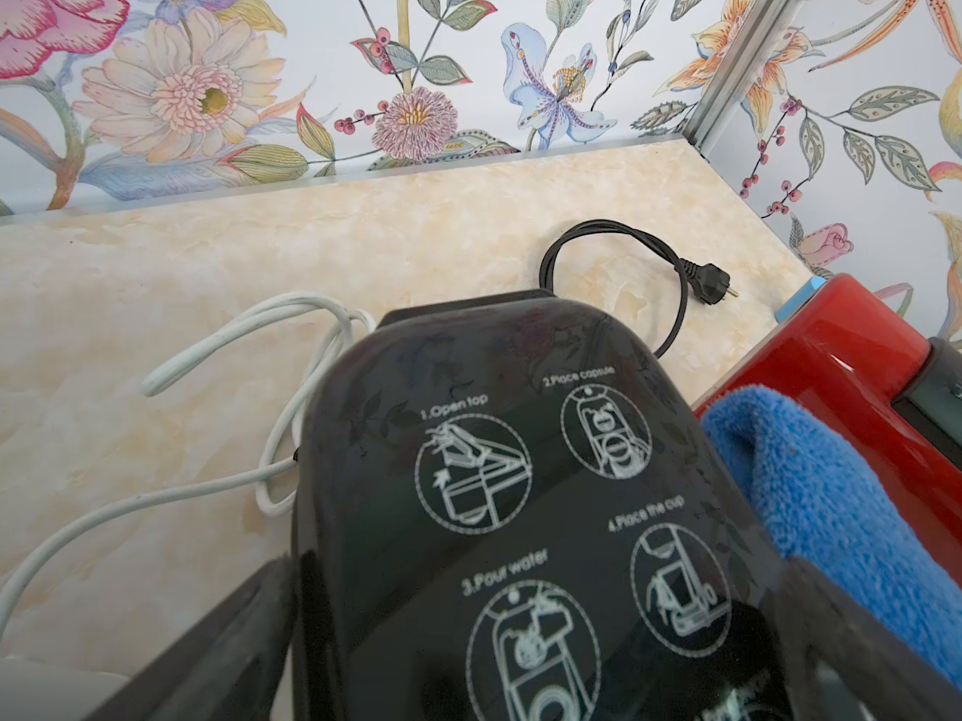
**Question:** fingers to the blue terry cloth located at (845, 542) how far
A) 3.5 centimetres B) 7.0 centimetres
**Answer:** B)

